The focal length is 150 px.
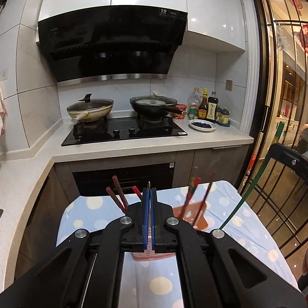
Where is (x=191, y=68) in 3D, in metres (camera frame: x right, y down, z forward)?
(0.344, -0.771, 1.133)

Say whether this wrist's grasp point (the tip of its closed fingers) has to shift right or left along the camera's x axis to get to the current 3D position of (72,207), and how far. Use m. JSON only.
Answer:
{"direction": "left", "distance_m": 0.281}

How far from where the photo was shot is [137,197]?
492 millimetres

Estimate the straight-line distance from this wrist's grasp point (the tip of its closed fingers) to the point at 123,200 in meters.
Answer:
0.15

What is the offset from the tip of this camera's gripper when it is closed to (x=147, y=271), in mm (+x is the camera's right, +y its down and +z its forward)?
(-9, 260, 149)

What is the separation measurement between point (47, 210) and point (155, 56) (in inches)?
45.53

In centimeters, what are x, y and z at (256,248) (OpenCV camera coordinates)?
(33.0, 29.8, 30.5)

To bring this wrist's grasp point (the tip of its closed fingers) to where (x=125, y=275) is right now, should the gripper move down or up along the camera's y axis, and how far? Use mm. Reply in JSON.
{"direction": "down", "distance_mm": 266}

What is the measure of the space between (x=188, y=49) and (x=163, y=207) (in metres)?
1.38

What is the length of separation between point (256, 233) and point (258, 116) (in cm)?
87.8

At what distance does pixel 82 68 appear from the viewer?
831 millimetres

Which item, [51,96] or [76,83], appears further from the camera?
[76,83]

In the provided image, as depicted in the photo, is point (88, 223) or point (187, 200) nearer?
point (187, 200)

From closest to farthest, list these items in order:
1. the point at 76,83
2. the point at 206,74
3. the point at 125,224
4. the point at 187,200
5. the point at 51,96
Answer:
the point at 125,224
the point at 187,200
the point at 51,96
the point at 76,83
the point at 206,74

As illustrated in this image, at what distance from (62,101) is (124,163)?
822 millimetres

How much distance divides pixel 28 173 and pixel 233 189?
922 millimetres

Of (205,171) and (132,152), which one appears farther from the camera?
(205,171)

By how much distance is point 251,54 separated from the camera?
69.8 centimetres

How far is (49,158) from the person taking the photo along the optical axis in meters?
0.59

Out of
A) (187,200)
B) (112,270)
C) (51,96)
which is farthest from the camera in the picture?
(51,96)

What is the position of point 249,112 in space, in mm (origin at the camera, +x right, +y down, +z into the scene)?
(725, -309, 901)

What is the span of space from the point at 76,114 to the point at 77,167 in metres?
0.31

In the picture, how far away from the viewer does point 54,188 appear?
62.5 cm

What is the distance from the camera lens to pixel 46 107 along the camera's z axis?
0.76m

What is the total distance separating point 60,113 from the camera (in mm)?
1037

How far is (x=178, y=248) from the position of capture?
0.06 m

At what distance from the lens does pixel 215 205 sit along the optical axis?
1.585 ft
